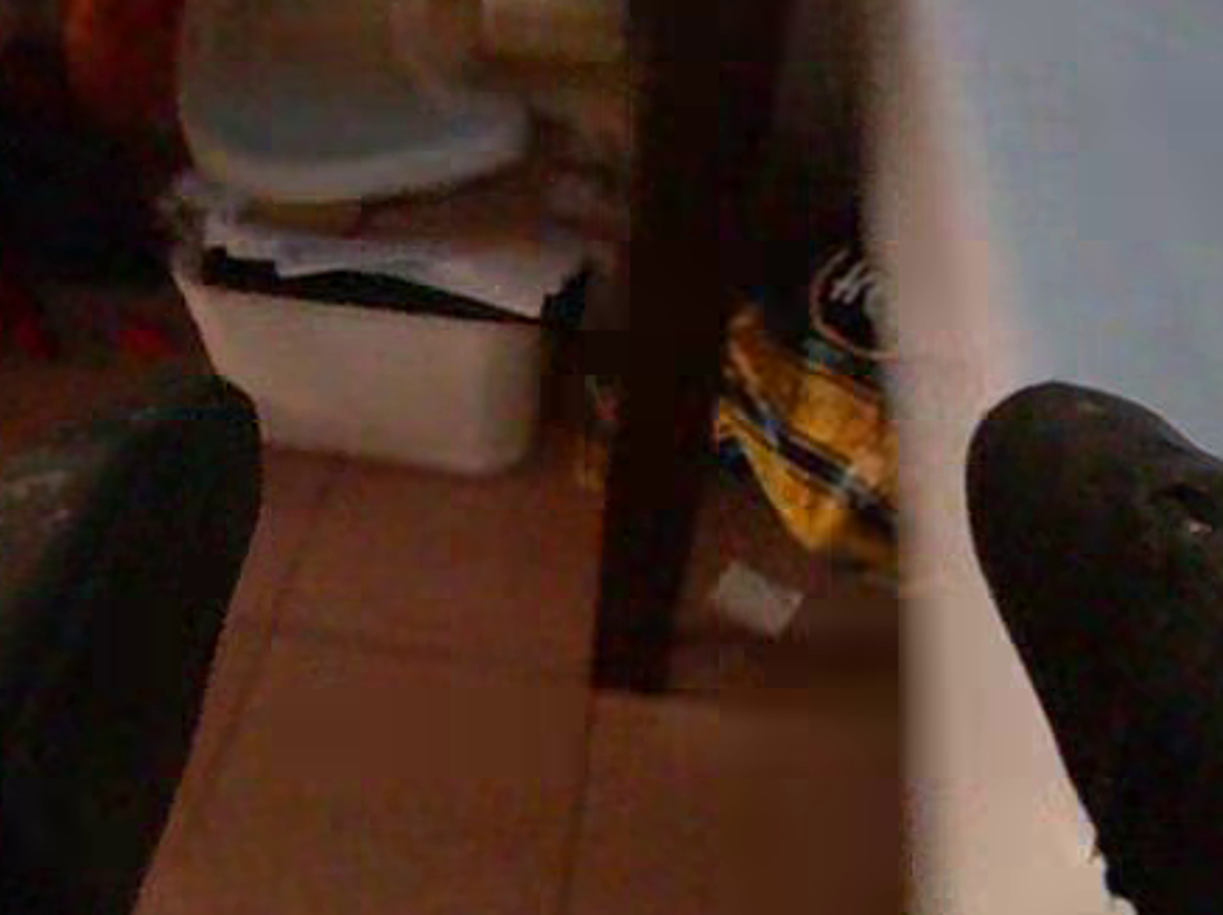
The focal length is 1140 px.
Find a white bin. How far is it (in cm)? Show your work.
Pixel: (432, 390)
Edges: (207, 354), (539, 405)
Size in the image = √((539 - 207)² + (405 - 354)²) = 336 px
True size ≈ 27.5 cm
Distance = focal length × true size / size in the image = 1140 × 27.5 / 336 = 93.3 cm
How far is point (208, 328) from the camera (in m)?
0.91
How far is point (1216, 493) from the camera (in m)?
0.07
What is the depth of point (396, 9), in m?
0.90
